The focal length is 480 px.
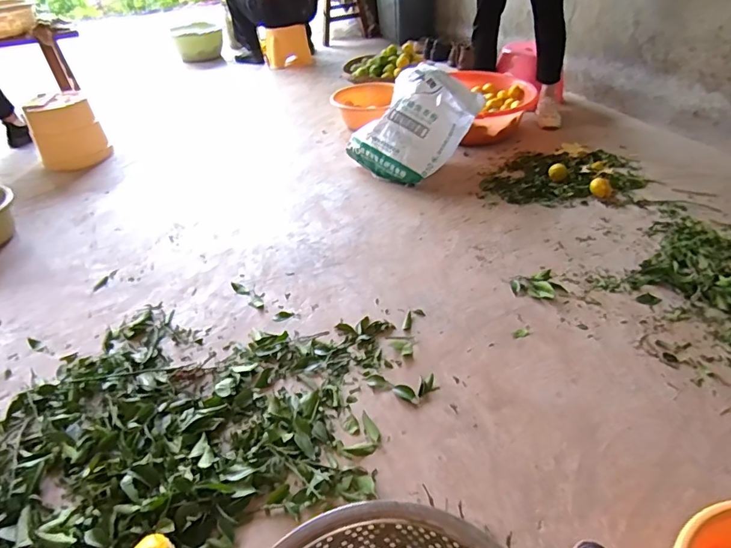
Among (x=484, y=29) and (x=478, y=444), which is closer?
(x=478, y=444)

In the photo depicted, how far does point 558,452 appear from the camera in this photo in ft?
2.839

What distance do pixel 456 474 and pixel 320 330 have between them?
45.1cm

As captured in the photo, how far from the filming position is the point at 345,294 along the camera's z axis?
48.33 inches

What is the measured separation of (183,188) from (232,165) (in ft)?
0.748

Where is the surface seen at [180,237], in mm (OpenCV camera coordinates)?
(-573, -114, 1478)

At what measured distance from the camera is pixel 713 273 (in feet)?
3.876

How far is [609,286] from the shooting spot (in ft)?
3.914

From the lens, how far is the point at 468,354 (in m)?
1.052

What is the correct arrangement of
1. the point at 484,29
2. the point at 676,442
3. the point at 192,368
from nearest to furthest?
the point at 676,442 → the point at 192,368 → the point at 484,29

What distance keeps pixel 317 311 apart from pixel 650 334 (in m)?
0.759

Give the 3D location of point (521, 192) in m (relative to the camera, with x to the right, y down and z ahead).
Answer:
(0.511, -0.267, 1.565)

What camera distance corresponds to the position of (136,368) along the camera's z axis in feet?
3.425

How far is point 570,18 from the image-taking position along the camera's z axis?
7.045 feet

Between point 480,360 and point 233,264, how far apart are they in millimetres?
728

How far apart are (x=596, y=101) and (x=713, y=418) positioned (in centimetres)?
169.7

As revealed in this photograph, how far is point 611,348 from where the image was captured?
3.413 feet

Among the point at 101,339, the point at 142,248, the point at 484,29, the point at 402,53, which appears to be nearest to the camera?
the point at 101,339

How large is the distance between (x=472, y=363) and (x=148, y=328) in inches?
30.27

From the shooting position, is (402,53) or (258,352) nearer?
(258,352)

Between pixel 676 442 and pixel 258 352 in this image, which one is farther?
pixel 258 352

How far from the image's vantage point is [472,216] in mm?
1490

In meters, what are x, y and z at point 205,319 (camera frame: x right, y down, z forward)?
(-0.395, 0.114, 1.180)
